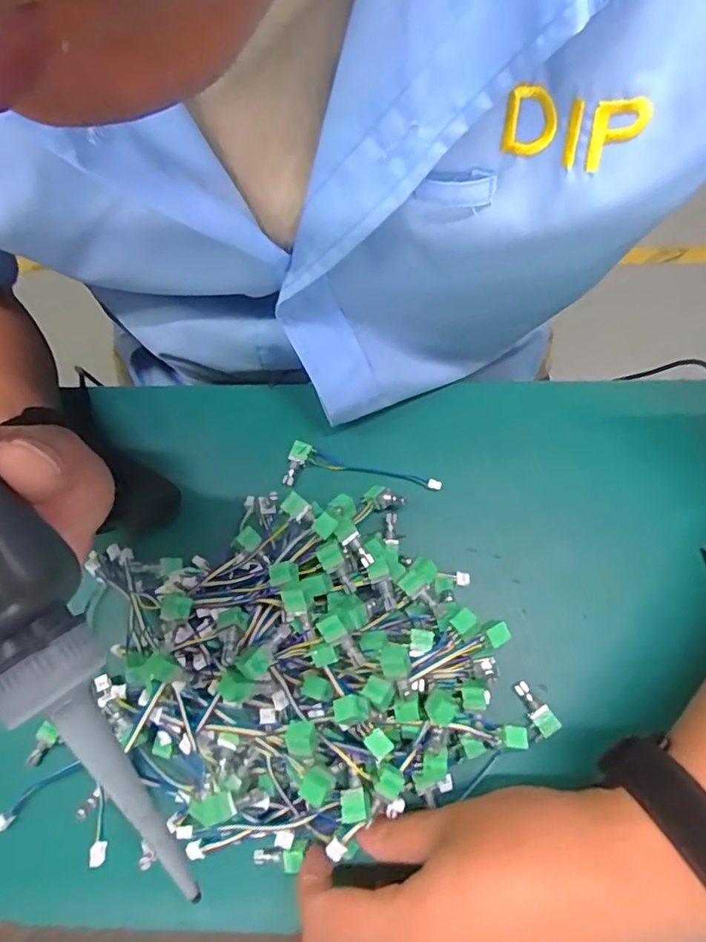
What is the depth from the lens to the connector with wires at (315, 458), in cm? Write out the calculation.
Opposite edges: (283, 477), (442, 484)
True span across the view ≈ 10.0 cm
Apparent span = √((442 − 283)² + (484 − 477)²) = 159 px
Focal length ≈ 560 px
Distance from the camera = focal length × true span ÷ apparent span = 560 × 10.0 ÷ 159 = 35.2 cm
